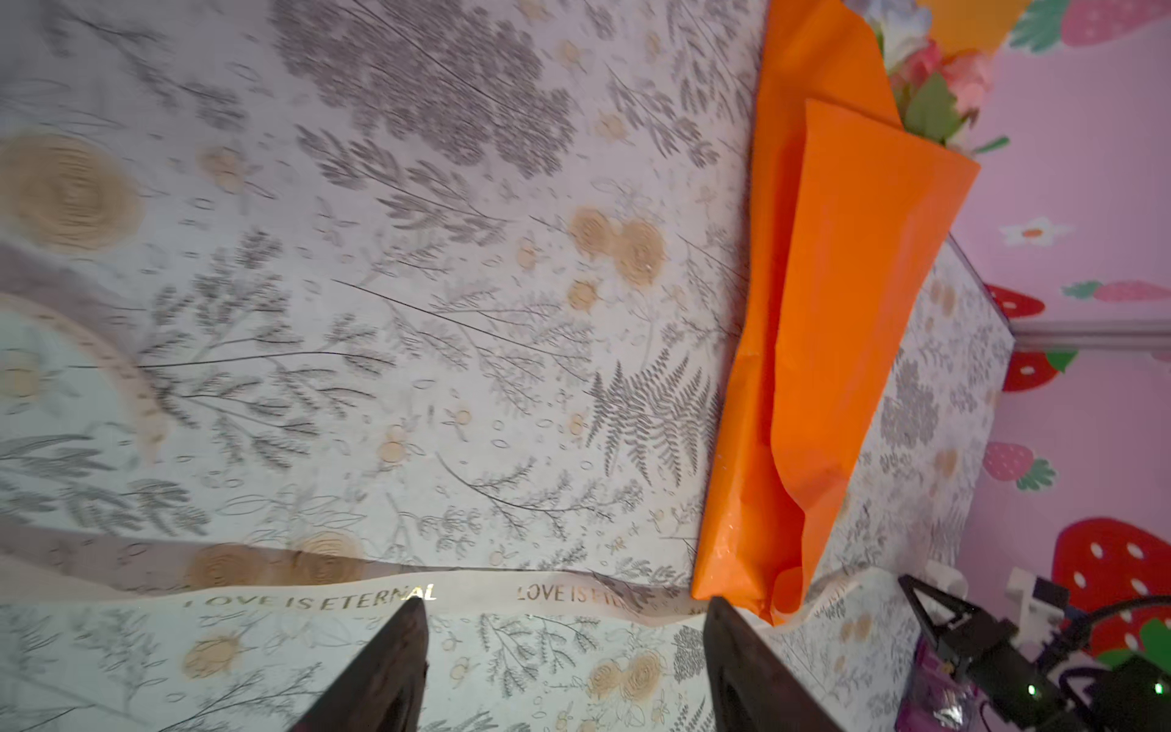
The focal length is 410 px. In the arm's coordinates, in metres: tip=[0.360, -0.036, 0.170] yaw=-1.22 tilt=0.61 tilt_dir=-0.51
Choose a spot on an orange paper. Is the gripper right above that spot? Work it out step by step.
Orange paper: at (860, 191)
Spot straight below the gripper: (429, 457)
Error right in the image ≈ 0.308 m
Error up in the image ≈ 0.169 m
Image right, in the arm's axes = (cos(yaw), sin(yaw)) = (cos(-1.22), sin(-1.22)) = (0.344, -0.939)
Image up, in the arm's axes = (-sin(yaw), cos(yaw)) = (0.939, 0.344)
Move = error right × image right + error up × image up = 0.308 × (0.344, -0.939) + 0.169 × (0.939, 0.344) = (0.265, -0.231) m
New position = tip + move = (0.360, -0.036) + (0.265, -0.231) = (0.625, -0.267) m
Length of the move = √(0.265² + (-0.231)²) = 0.352 m
Lined up (within 0.02 m)? 0.352 ≥ 0.02, so no
